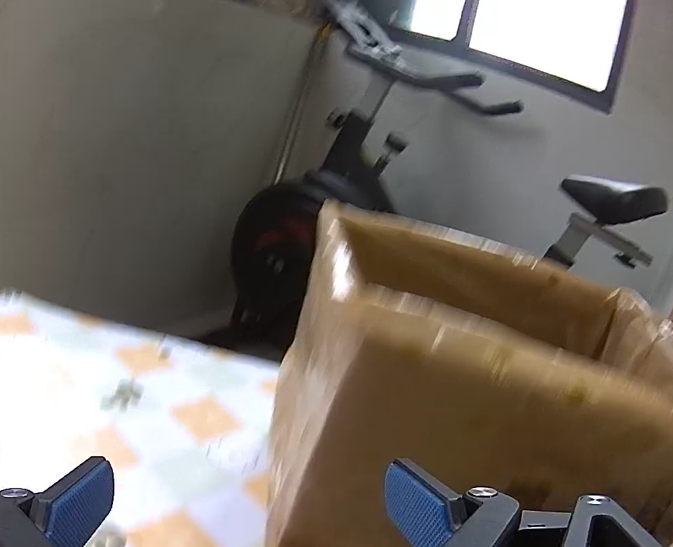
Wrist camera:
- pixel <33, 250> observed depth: 1.07 m
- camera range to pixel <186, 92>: 1.27 m
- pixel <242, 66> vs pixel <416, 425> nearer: pixel <416, 425>
